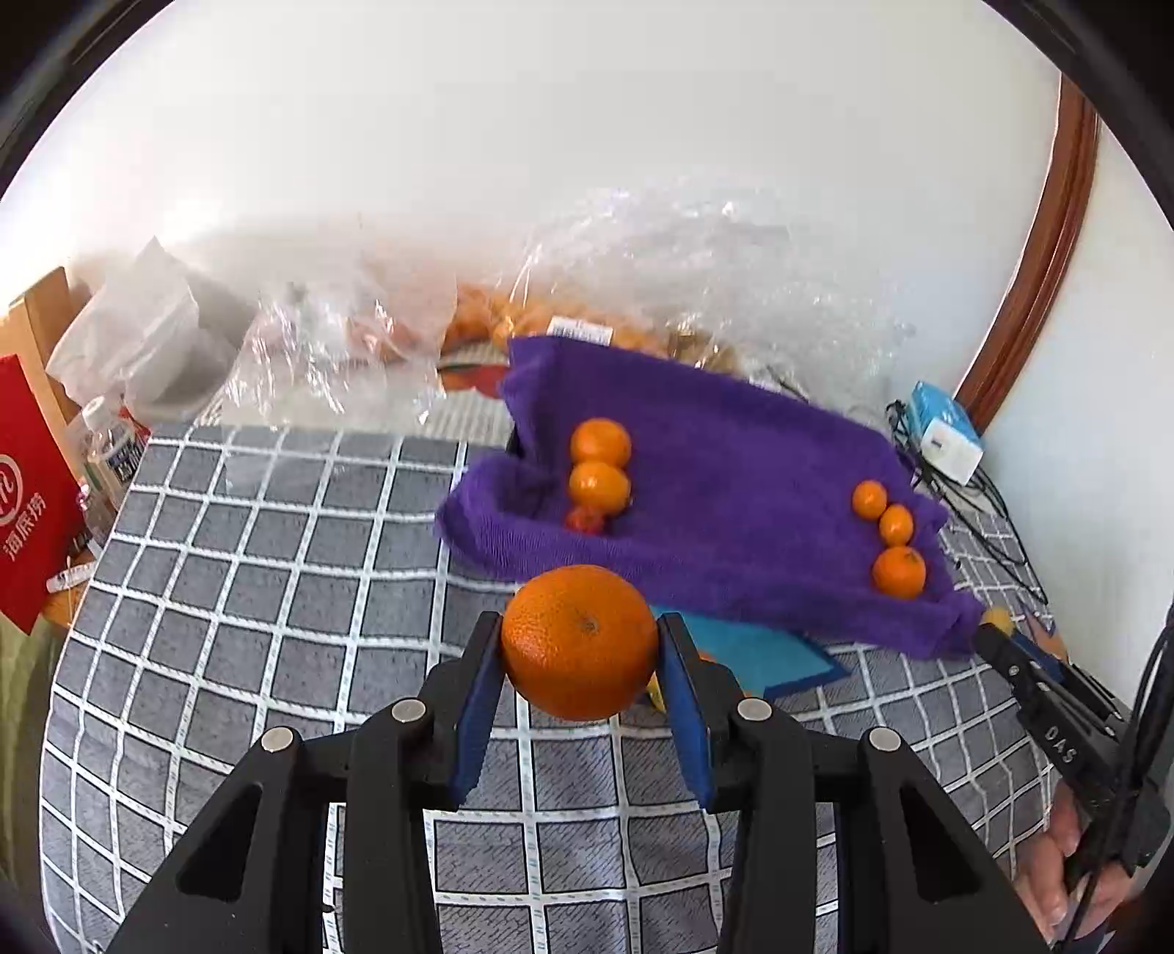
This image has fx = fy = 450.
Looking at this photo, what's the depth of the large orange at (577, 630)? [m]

Approximately 0.101 m.

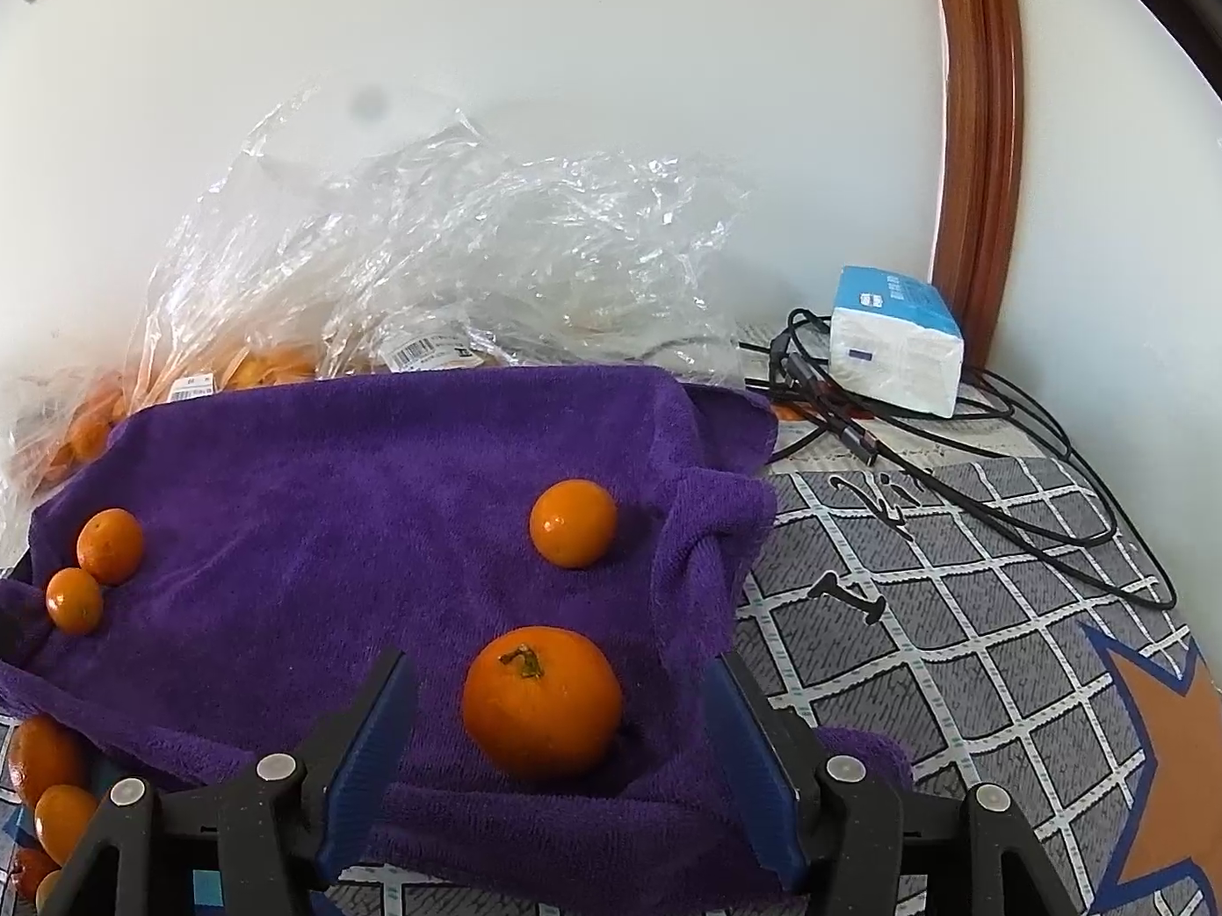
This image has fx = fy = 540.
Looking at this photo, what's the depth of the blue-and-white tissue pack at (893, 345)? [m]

Approximately 0.266 m.

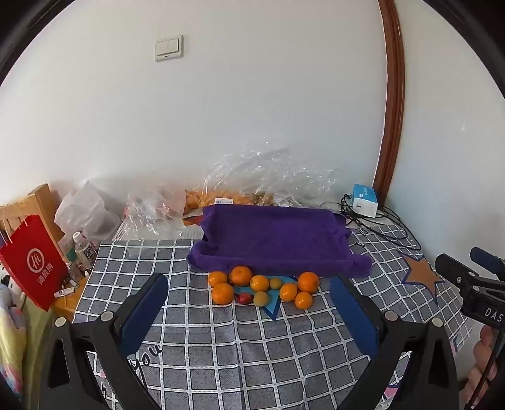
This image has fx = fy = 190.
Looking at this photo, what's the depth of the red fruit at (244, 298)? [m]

Approximately 0.313 m.

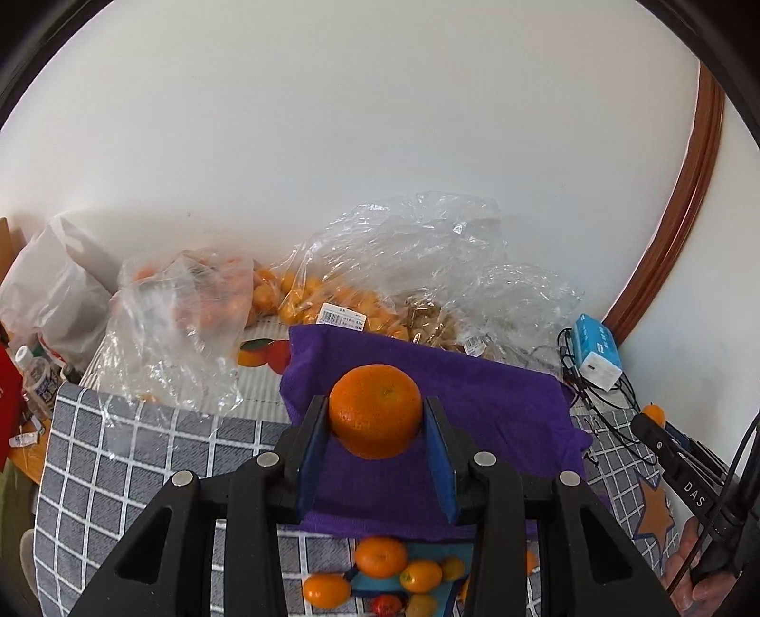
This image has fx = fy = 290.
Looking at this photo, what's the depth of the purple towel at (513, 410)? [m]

Approximately 0.334 m.

